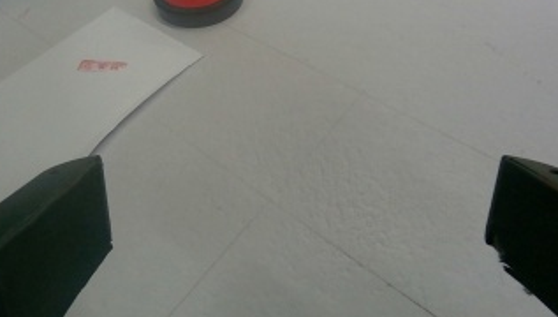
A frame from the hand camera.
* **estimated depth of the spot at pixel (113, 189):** 21 cm
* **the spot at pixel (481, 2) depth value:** 28 cm
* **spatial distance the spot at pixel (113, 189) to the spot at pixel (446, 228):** 17 cm
